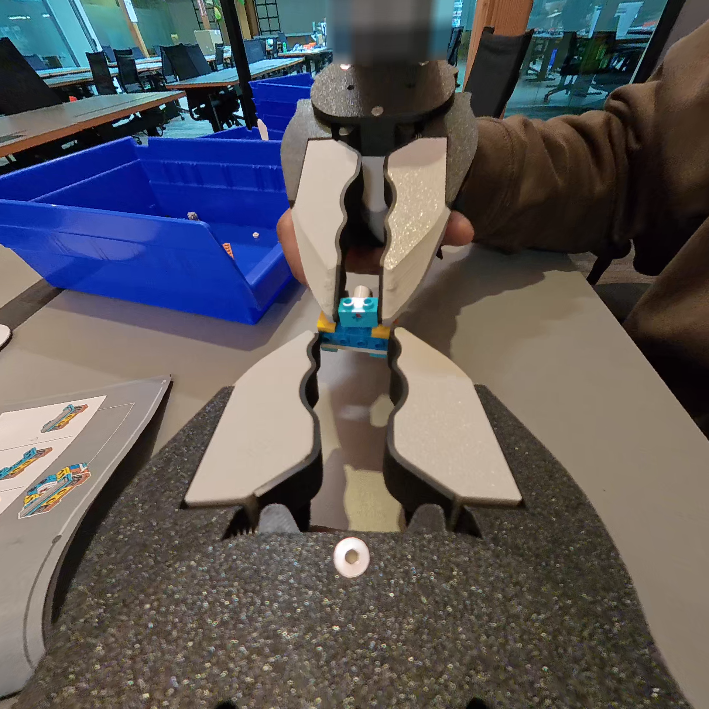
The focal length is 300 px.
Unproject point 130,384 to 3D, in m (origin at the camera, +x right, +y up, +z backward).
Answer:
(-0.178, -0.024, -0.236)

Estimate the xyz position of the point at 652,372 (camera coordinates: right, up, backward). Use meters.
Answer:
(0.224, -0.013, -0.223)

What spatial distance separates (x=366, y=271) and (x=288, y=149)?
0.084m

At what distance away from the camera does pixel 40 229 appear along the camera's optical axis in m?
0.259

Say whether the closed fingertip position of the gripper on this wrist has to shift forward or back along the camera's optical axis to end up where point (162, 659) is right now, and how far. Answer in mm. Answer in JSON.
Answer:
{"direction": "back", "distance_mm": 105}

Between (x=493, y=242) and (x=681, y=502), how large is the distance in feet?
0.835

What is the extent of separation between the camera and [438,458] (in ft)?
0.232

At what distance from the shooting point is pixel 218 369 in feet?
0.807

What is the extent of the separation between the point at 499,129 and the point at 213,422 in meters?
0.302

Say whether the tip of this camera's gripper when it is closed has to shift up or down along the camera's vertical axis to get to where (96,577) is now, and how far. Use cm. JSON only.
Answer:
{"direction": "down", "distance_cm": 4.7}

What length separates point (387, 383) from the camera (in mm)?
229

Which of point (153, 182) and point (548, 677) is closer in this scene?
point (548, 677)

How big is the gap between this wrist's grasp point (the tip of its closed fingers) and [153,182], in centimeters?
45.8

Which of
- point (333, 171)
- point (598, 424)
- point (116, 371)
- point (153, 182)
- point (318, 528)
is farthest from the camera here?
point (153, 182)

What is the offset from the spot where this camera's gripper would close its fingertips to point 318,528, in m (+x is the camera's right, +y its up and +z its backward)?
(-0.019, -0.105, -0.019)

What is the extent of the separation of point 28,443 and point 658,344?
1.503 feet

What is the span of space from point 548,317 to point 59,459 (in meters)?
0.377

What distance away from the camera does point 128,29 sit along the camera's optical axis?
15.703 feet

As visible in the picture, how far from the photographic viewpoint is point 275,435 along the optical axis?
7.7 cm

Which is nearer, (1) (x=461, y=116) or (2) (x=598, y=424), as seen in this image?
(1) (x=461, y=116)

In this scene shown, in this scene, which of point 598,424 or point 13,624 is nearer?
point 13,624

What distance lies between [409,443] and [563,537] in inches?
1.33

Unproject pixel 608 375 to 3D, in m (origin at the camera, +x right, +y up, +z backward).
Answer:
(0.190, -0.016, -0.223)

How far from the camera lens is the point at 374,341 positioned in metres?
0.132

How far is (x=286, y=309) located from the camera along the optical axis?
0.971 ft

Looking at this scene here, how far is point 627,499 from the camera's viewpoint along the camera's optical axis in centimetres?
16.6

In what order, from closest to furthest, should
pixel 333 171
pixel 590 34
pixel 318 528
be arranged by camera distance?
pixel 333 171
pixel 318 528
pixel 590 34
